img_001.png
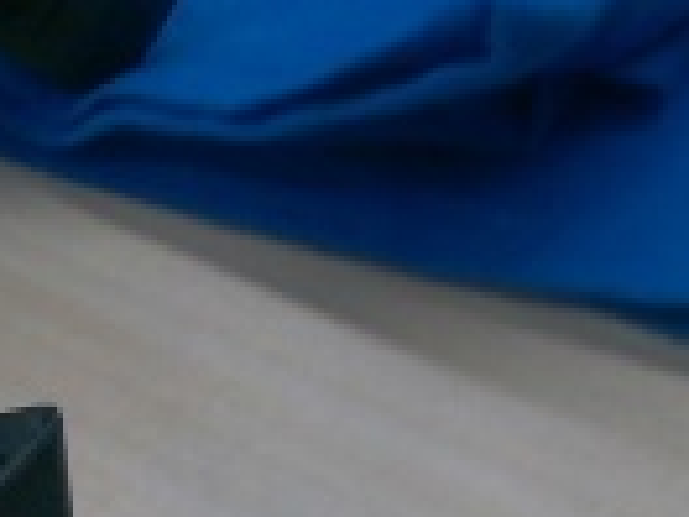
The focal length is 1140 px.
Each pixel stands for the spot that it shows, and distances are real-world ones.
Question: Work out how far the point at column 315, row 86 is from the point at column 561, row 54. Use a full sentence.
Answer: Measured point to point, the point at column 315, row 86 and the point at column 561, row 54 are 3.5 cm apart.

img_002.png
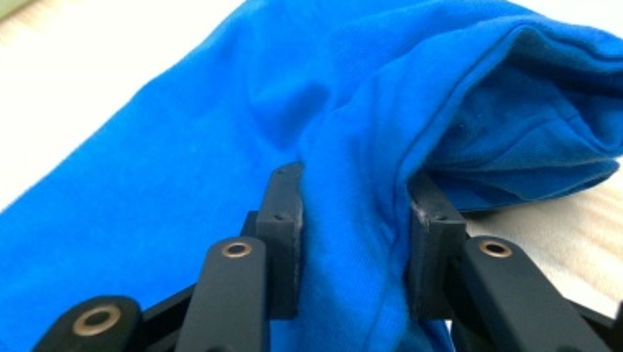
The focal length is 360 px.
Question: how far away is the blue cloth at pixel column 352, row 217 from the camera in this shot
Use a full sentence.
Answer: In this image, the depth of the blue cloth at pixel column 352, row 217 is roughly 8.0 cm.

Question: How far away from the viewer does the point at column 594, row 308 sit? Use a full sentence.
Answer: The point at column 594, row 308 is at a depth of 10.0 cm.

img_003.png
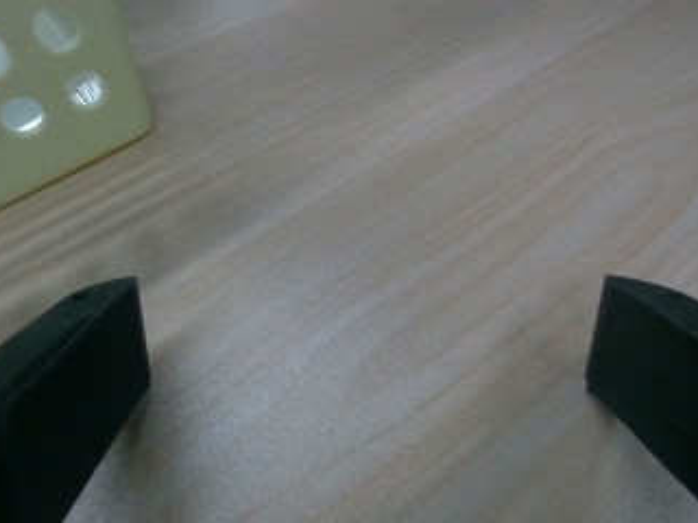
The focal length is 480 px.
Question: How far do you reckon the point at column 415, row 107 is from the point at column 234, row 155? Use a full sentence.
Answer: Between the point at column 415, row 107 and the point at column 234, row 155, the distance is 5.6 cm.

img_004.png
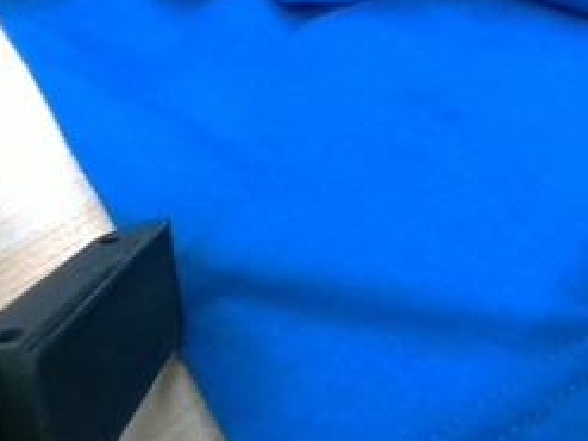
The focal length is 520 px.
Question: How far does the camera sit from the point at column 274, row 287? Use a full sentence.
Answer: Relative to the camera, the point at column 274, row 287 sits at a depth of 9.0 cm.

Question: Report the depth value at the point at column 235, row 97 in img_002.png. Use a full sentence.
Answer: The photo places the point at column 235, row 97 in img_002.png at a depth of 13.2 cm.

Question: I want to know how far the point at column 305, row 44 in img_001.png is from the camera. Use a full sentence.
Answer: The depth of the point at column 305, row 44 in img_001.png is 17.6 cm.

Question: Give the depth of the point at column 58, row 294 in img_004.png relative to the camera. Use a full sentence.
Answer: The point at column 58, row 294 in img_004.png lies at roughly 6.9 cm from the camera.

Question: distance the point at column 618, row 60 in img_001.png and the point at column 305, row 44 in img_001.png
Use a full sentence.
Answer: As the crow flies, the point at column 618, row 60 in img_001.png to the point at column 305, row 44 in img_001.png is 4.7 cm.

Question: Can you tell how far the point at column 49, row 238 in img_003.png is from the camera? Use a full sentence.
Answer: The point at column 49, row 238 in img_003.png sits 11.2 cm from the camera.

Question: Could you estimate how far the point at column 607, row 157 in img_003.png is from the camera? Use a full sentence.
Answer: The distance between the lens and the point at column 607, row 157 in img_003.png is 13.6 cm.

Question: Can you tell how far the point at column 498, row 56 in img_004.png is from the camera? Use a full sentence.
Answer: Looking through the camera, the point at column 498, row 56 in img_004.png is about 12.1 cm away.

